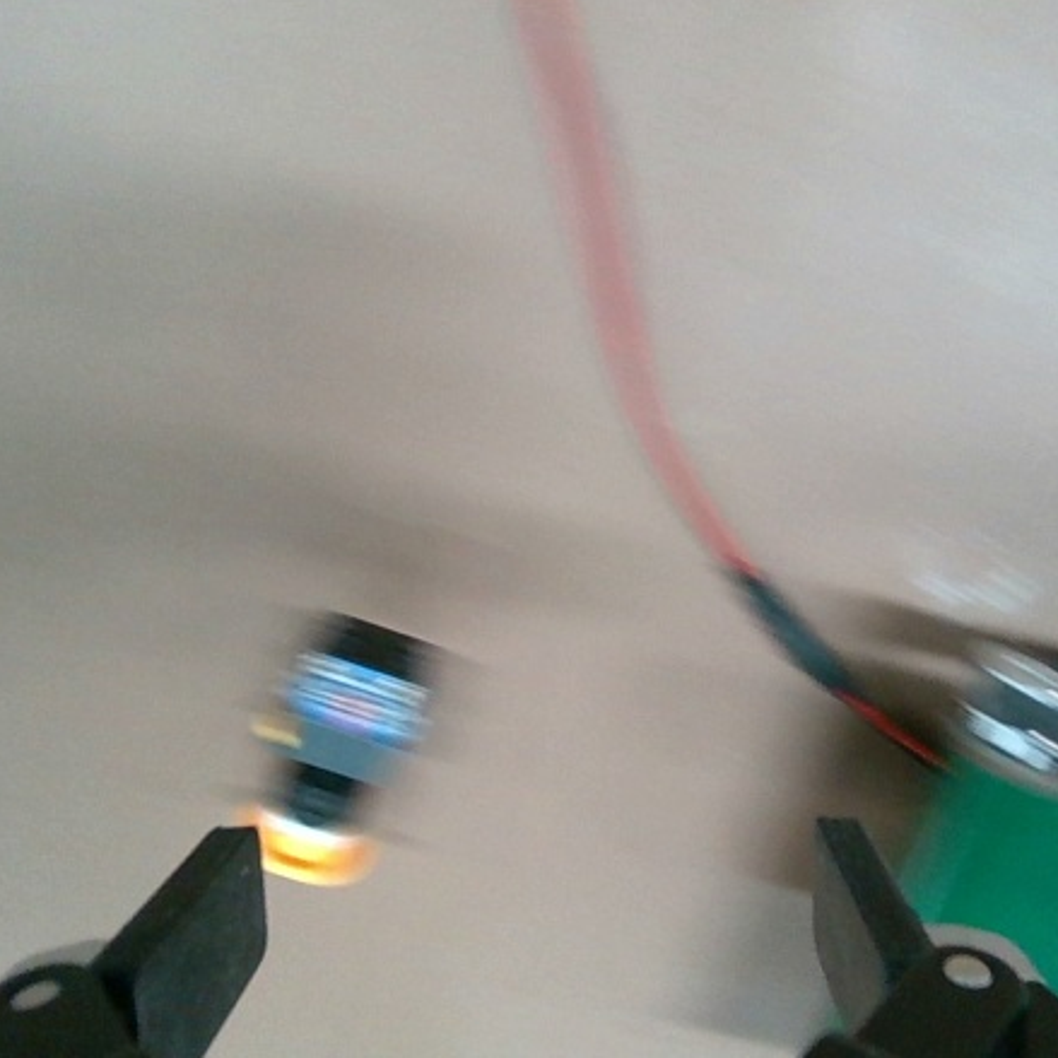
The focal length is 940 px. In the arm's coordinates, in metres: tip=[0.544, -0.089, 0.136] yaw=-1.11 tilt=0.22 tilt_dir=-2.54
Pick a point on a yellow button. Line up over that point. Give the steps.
Yellow button: pixel (314, 851)
Spot straight below the gripper: (555, 549)
Error right in the image ≈ -0.080 m
Error up in the image ≈ -0.089 m
Image right, in the arm's axes = (cos(yaw), sin(yaw)) = (cos(-1.11), sin(-1.11)) = (0.445, -0.896)
Image up, in the arm's axes = (-sin(yaw), cos(yaw)) = (0.896, 0.445)
Move = error right × image right + error up × image up = -0.080 × (0.445, -0.896) + (-0.089) × (0.896, 0.445) = (-0.115, 0.032) m
Target = tip + move = (0.544, -0.089) + (-0.115, 0.032) = (0.429, -0.057) m
Length of the move = √((-0.115)² + 0.032²) = 0.119 m
Lined up before moving (within 0.02 m)? 0.119 ≥ 0.02, so no
